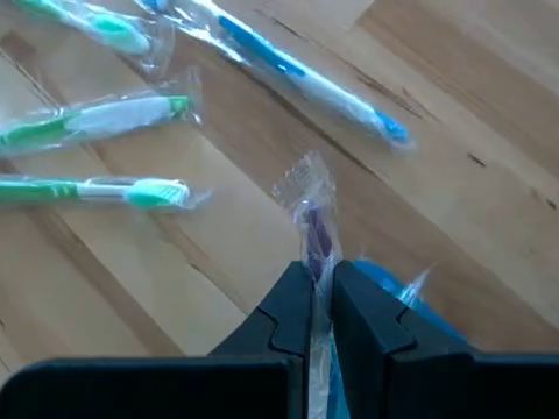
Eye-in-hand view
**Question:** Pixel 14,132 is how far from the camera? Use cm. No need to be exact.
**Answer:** roughly 22 cm

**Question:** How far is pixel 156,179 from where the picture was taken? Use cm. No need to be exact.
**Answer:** roughly 20 cm

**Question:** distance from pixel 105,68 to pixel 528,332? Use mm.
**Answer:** roughly 263 mm

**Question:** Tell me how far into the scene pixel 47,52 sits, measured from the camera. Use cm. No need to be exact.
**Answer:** roughly 23 cm

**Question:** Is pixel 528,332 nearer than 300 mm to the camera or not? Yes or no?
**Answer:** yes

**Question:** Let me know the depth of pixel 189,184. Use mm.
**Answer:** roughly 202 mm

